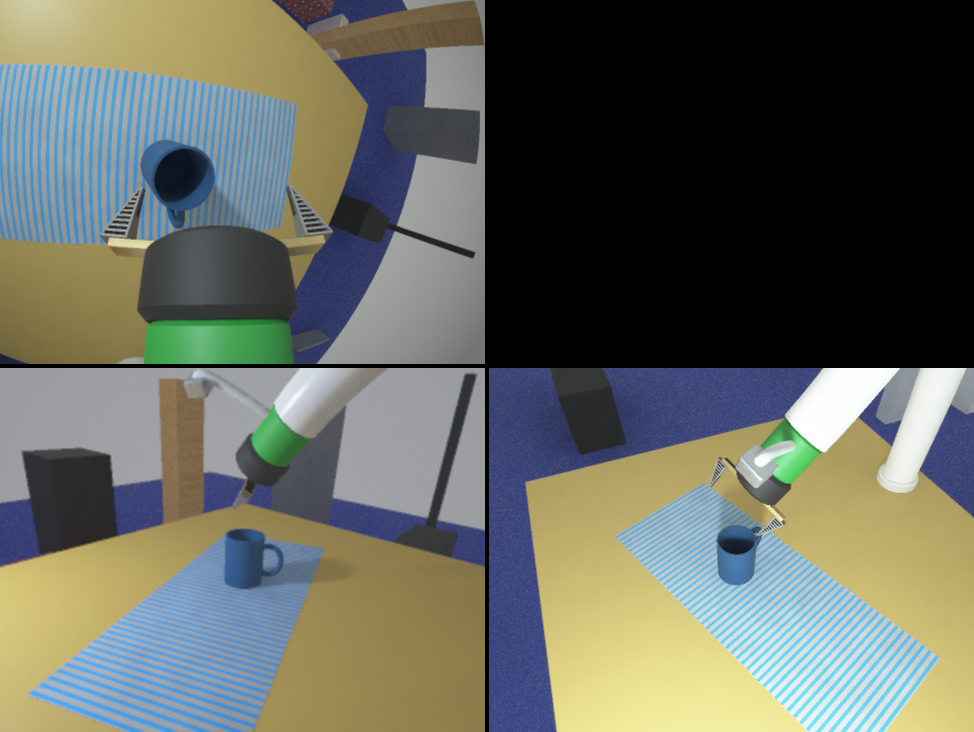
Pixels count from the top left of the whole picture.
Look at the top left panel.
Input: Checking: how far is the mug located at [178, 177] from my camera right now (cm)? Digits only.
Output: 31.5
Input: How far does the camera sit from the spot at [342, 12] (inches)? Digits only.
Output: 69.6
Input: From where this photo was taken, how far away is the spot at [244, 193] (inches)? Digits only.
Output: 15.3
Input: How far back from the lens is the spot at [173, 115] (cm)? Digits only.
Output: 29.4
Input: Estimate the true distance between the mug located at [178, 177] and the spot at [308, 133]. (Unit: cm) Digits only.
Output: 27.1
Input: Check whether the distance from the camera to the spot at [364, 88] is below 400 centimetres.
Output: Yes.
